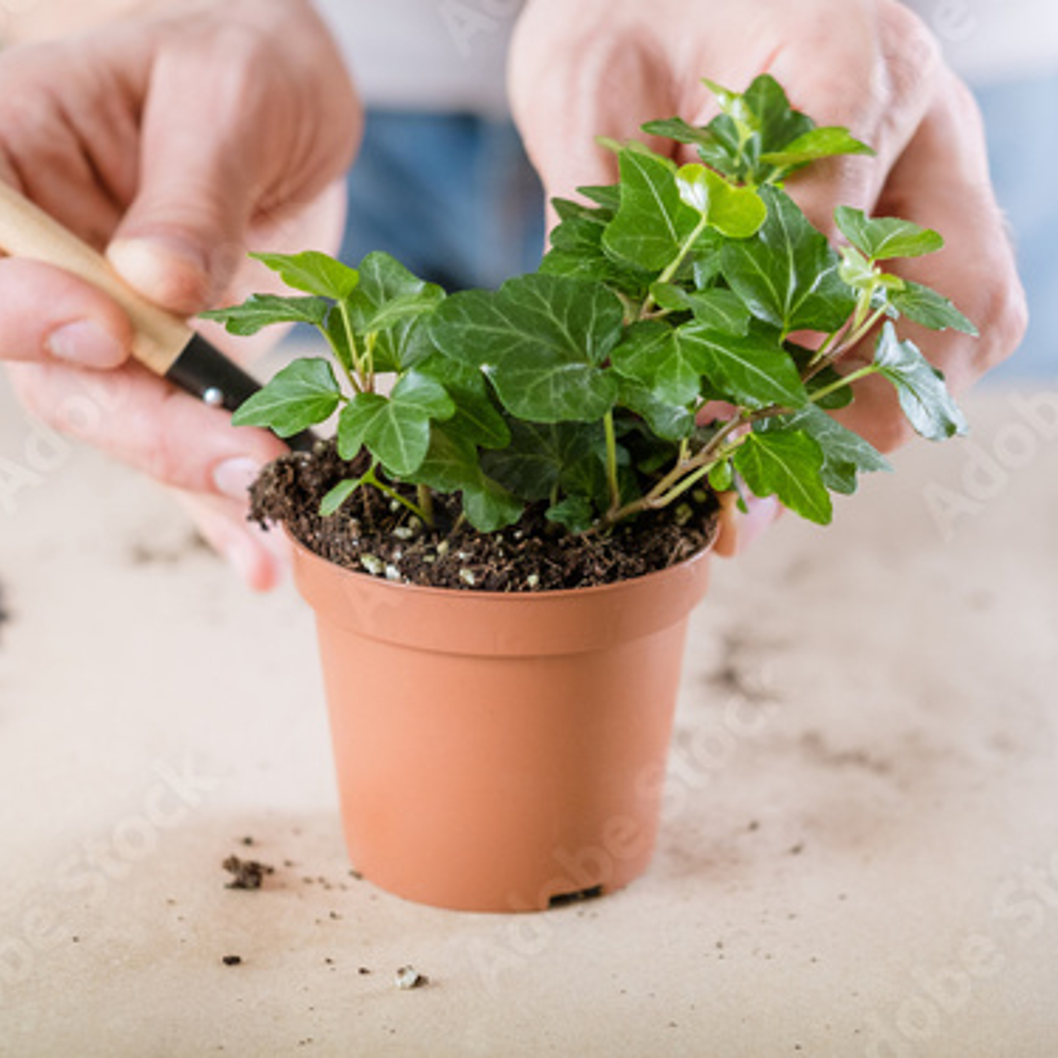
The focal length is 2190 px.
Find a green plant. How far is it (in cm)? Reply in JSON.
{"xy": [624, 342], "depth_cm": 44.1}
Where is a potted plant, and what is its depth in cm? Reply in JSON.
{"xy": [565, 489], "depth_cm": 47.3}
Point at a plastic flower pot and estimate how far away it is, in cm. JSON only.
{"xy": [500, 732], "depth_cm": 47.7}
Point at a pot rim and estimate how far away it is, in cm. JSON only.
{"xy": [506, 599], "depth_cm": 45.5}
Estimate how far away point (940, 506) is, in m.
0.71
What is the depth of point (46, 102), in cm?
60.3
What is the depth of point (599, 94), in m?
0.56
